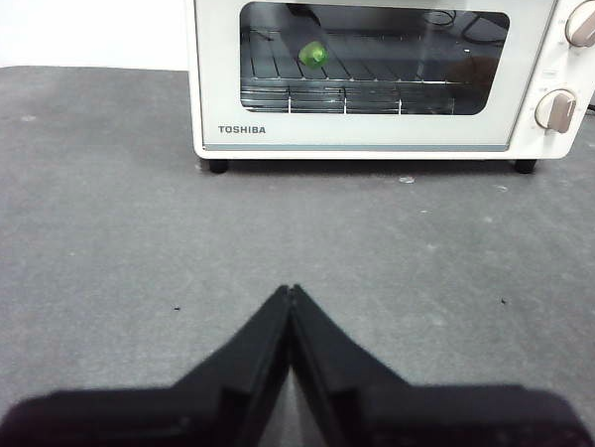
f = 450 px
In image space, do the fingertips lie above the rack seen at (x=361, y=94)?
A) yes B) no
B
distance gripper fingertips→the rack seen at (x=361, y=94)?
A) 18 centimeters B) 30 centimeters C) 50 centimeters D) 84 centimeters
B
